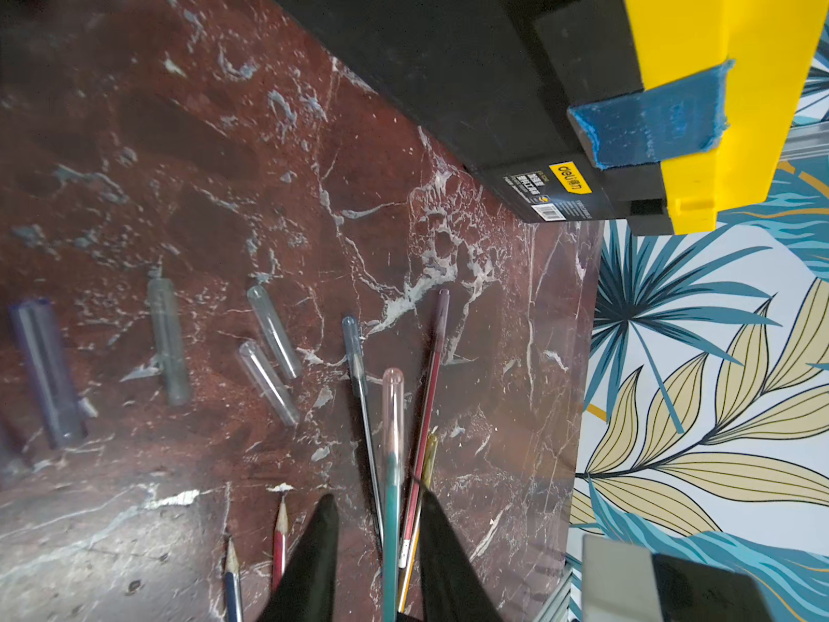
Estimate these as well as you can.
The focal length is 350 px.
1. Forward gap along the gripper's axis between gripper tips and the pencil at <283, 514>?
58 mm.
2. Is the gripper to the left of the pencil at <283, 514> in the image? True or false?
false
